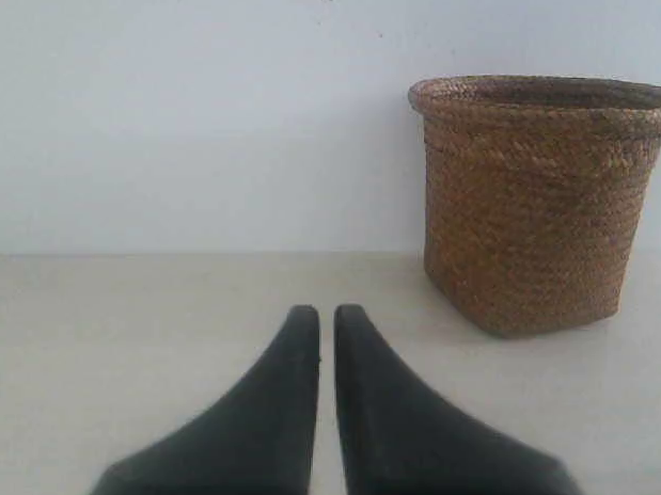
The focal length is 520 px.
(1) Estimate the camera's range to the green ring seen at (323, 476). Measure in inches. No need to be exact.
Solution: I can't find the green ring in this picture.
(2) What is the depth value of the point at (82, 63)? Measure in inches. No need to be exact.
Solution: 23 inches
